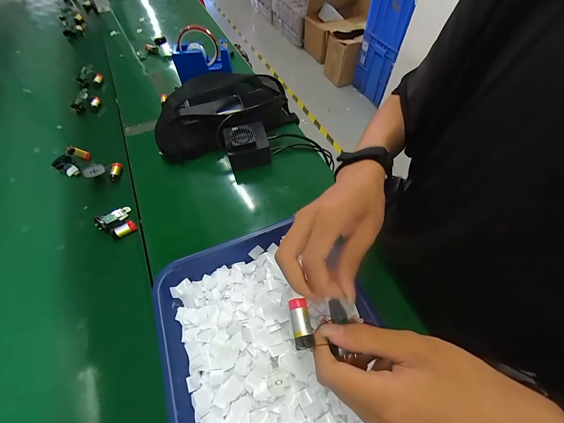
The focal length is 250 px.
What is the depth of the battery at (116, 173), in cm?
47.5
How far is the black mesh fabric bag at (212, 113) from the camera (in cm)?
51.4
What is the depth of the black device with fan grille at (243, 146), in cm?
46.5
